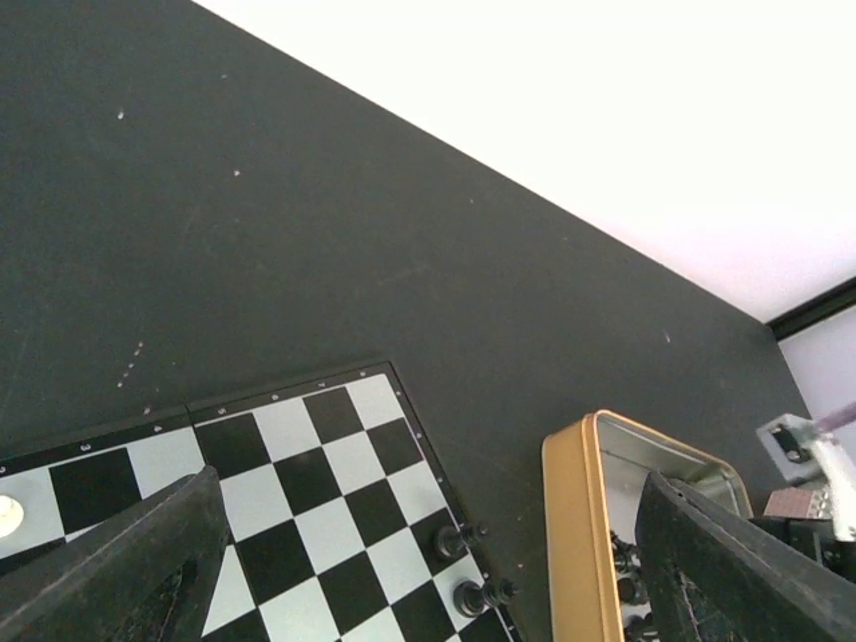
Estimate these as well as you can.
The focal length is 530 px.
[request] Along the approach direction, how far is the chessboard at pixel (340, 495) past the fingertips (centimeters)?
[reply] 15.3
[request] Tell me the distance from the viewpoint to the black pawn at pixel (474, 598). I need it in centimeters.
[reply] 29.6
[request] Tell me the sideways distance I'd have to cover to line up with the black pawn at pixel (474, 598). I need it in centimeters.
[reply] right: 2.3
